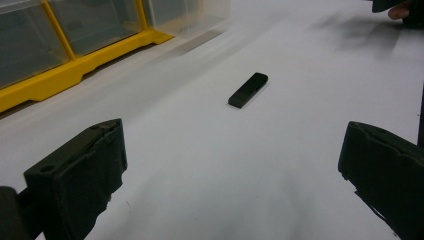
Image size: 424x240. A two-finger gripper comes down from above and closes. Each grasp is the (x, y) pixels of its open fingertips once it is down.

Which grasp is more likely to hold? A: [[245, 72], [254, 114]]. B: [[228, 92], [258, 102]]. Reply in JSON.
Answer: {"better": "B", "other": "slips"}

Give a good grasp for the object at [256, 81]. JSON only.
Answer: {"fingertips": [[235, 86], [261, 97]]}

